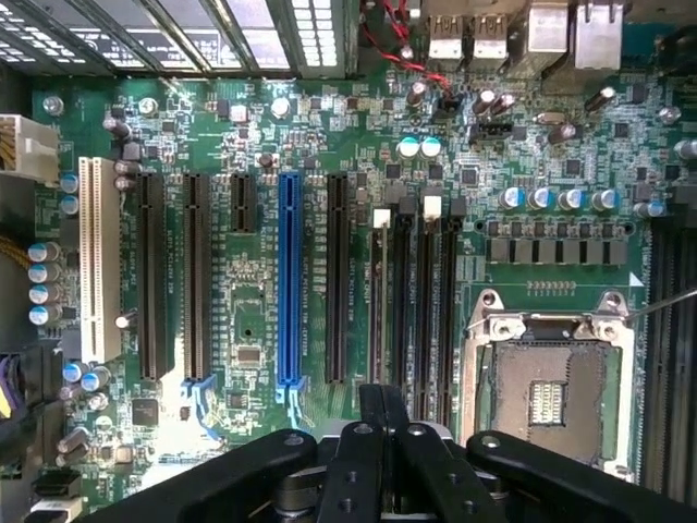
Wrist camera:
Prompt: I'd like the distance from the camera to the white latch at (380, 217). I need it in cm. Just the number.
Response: 17.8

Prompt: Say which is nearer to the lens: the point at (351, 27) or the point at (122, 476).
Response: point at (351, 27)

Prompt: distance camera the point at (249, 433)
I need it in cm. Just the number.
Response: 19.5

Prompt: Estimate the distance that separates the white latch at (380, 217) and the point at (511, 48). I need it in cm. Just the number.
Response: 8.7

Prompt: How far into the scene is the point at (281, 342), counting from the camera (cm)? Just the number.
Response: 18.6

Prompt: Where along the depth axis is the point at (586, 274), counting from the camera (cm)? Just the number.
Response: 19.0

